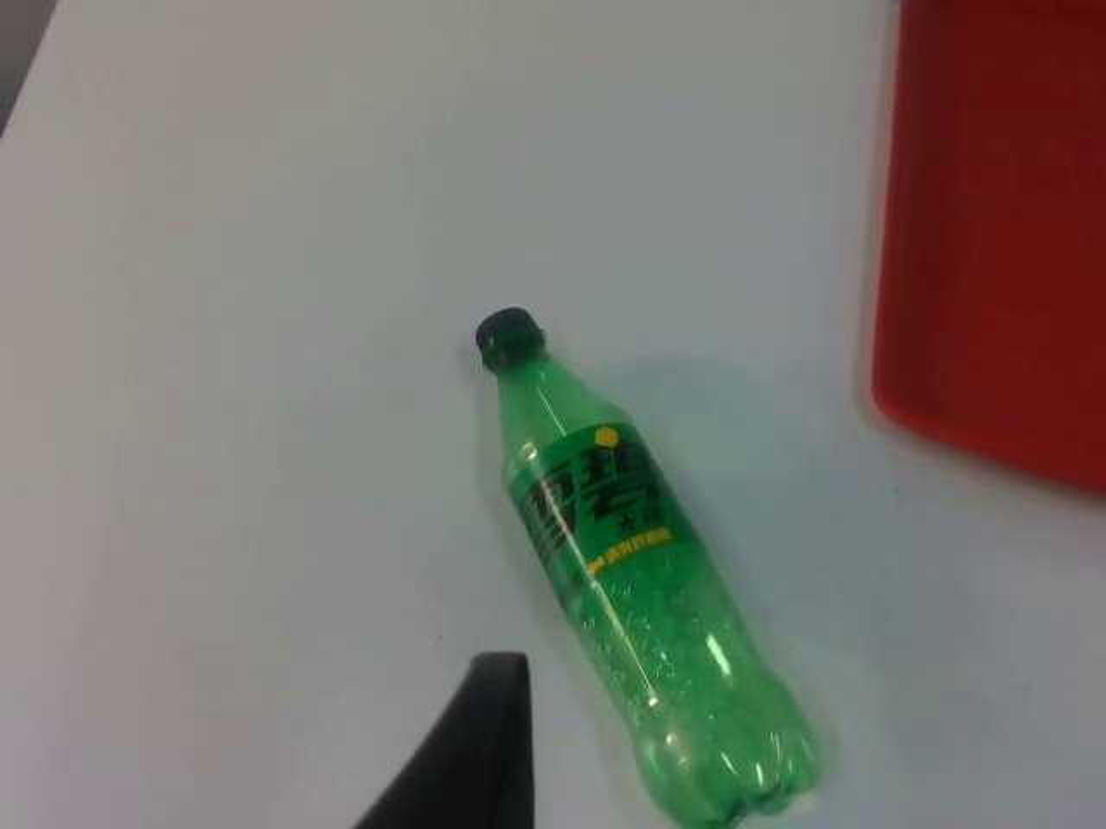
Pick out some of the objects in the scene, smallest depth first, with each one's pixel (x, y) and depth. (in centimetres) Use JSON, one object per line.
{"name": "green plastic bottle", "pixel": [718, 738], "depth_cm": 37.3}
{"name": "red plastic tray", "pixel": [991, 327], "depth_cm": 52.3}

